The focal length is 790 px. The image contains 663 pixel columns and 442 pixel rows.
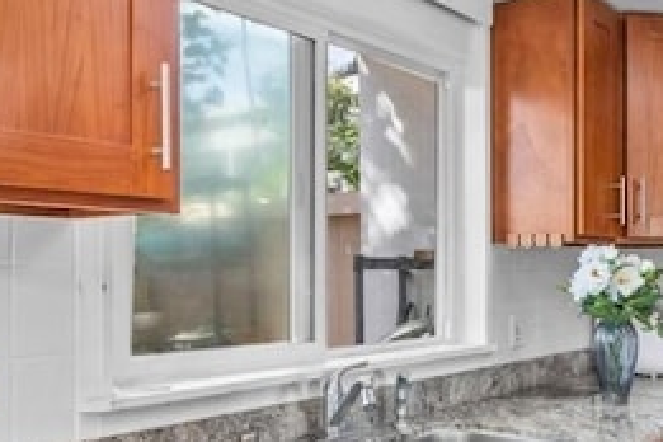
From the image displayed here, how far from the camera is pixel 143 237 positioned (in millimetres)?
1780

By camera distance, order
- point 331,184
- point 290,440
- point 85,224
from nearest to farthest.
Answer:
point 85,224
point 290,440
point 331,184

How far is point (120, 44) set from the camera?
1212mm

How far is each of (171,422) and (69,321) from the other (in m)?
0.30

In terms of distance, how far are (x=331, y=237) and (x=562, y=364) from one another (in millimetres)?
1101

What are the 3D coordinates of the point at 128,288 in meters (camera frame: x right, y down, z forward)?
(-0.40, 0.14, 1.67)

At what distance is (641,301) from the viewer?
2288 mm

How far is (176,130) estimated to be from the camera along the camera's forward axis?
1.29m

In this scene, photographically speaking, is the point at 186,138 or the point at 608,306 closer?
the point at 186,138

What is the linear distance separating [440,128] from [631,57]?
0.71m

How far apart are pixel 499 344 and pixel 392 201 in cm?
59

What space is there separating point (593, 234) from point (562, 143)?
1.01 feet

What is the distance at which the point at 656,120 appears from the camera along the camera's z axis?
2622 mm

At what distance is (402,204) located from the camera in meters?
2.52

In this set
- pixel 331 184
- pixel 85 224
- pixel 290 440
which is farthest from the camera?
pixel 331 184

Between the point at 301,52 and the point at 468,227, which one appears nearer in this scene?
the point at 301,52

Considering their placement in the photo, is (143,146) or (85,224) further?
(85,224)

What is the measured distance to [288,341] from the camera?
2.05 m

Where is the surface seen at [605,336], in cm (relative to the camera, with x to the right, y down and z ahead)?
(86, 36, 235)

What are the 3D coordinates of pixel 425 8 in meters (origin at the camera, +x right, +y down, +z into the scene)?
(0.30, -0.63, 2.43)

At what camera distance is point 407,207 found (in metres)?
2.54

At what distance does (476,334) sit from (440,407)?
0.33 m

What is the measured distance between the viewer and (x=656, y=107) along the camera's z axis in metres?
2.63
